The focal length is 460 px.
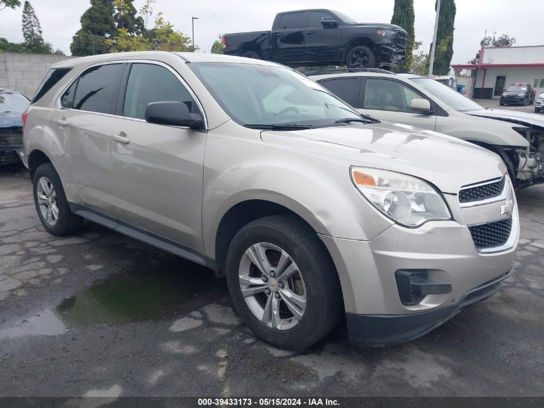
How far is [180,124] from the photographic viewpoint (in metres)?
3.11

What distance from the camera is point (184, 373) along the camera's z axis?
2562 millimetres

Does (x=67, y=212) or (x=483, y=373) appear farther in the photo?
(x=67, y=212)

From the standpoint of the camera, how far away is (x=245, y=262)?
286cm

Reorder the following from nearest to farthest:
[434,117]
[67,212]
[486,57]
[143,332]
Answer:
[143,332] → [67,212] → [434,117] → [486,57]

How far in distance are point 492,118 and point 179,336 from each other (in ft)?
16.7

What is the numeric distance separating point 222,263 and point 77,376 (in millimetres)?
1103

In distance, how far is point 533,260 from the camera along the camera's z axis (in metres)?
4.26

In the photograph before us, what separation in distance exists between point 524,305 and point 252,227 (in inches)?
85.7

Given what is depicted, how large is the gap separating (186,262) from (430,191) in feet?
8.27

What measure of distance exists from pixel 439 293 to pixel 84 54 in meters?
46.5

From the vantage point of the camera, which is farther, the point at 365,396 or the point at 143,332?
the point at 143,332

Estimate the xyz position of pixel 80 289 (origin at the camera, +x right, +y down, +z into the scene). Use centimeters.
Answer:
(-153, 69, 366)

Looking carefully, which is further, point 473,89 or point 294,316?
point 473,89

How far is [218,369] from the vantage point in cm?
261

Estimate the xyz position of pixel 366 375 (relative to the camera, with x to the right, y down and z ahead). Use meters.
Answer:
(0.53, 0.96, 2.55)

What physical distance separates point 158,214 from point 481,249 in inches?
87.0

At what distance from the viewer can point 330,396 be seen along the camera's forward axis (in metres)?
2.37

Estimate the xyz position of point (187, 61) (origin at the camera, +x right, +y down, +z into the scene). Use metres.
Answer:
(-0.64, -1.09, 3.50)

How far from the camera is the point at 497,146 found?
594cm

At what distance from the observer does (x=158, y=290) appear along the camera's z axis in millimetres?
3648

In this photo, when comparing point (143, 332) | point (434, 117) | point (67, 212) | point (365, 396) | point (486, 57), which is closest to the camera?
point (365, 396)

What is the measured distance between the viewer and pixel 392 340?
2.44 meters
